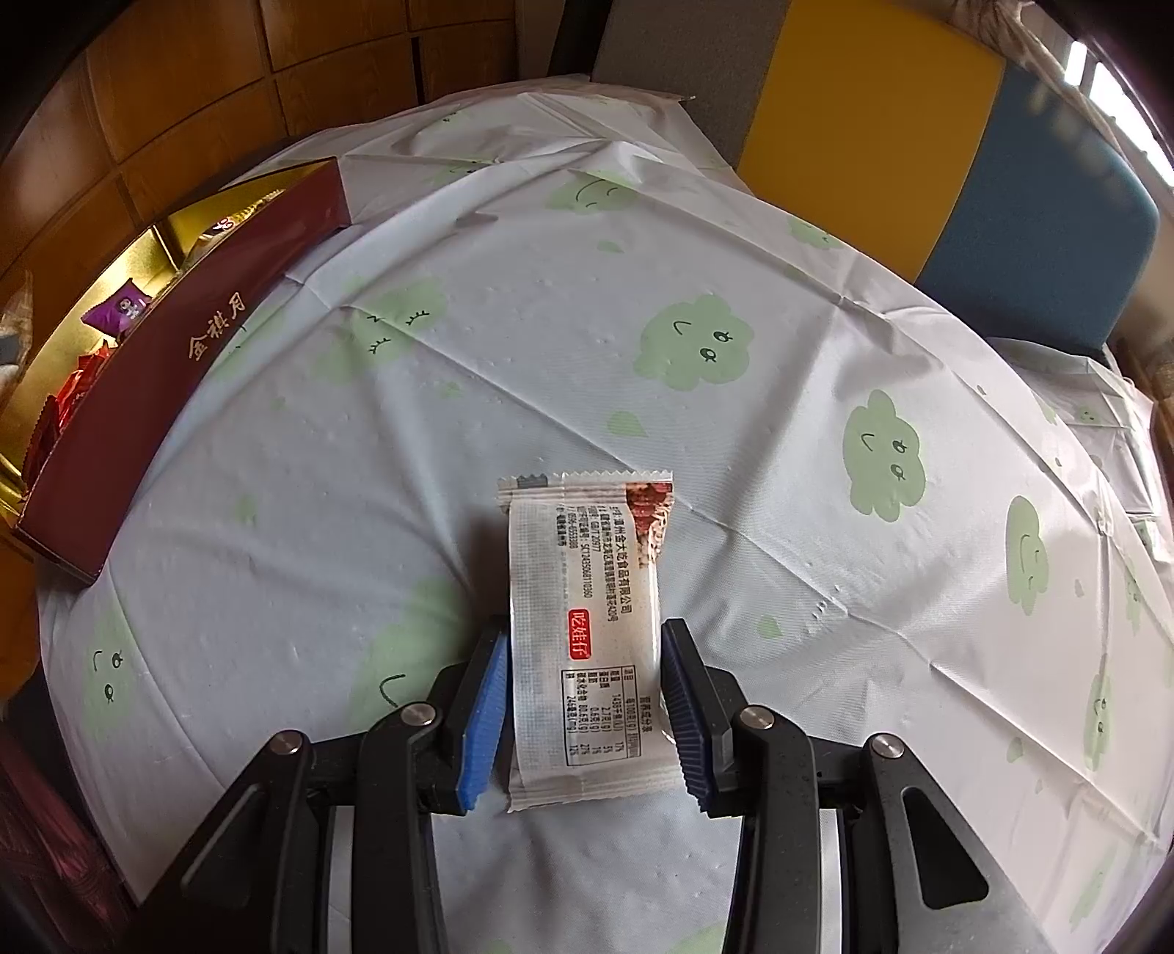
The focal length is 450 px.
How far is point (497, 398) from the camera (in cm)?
15.5
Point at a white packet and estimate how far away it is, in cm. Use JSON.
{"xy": [585, 534], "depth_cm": 11.6}
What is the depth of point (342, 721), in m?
0.104
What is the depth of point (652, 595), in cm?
11.2
